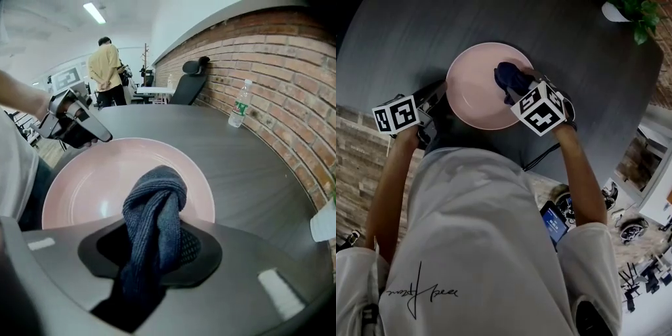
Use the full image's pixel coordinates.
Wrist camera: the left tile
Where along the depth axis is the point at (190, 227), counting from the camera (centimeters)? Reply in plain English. The distance from the camera to the point at (190, 227) is 7.3cm.
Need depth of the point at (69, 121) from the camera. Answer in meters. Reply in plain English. The z-distance from the camera to the point at (69, 121) is 0.136m.
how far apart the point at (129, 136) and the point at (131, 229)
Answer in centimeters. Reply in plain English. The estimated distance from the point at (131, 229) to the point at (129, 136) is 26.5cm.
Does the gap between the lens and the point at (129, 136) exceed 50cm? No.
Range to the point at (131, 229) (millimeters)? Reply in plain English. The point at (131, 229) lies at roughly 68mm from the camera.
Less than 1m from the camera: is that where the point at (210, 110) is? Yes.
